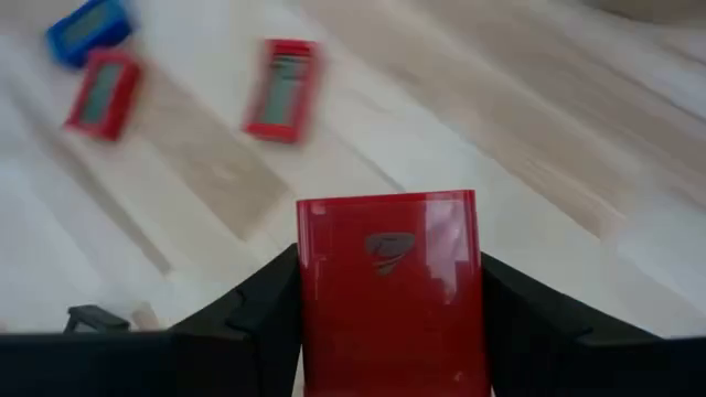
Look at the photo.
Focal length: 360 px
Q1. How far must I translate sideways so my jaws align with the red clock?
A1. 5.6 centimetres left.

Q2. To aim at the red clock, must I shift up or down in what my camera sees?
A2. Up.

Q3. Distance from the end of the fingers to the red block, please.
A3. 2.5 centimetres.

Q4. How far does the arm still need to advance before the fingertips are even with the red clock?
A4. 13.8 centimetres.

